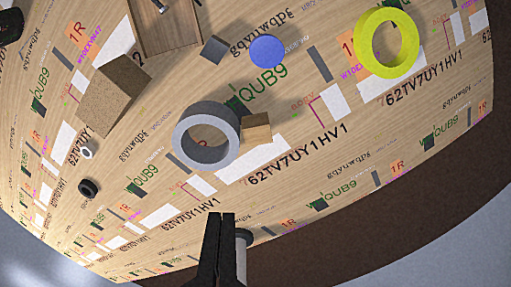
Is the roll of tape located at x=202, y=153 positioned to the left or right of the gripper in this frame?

left

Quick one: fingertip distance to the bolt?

28.1 centimeters

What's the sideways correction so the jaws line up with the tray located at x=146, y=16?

left by 12.9 centimeters

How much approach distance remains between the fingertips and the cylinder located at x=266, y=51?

23.0 centimeters

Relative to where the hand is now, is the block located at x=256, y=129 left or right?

right

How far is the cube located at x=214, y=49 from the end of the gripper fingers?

22.7 centimeters

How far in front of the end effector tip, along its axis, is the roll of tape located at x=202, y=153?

22.6 centimeters

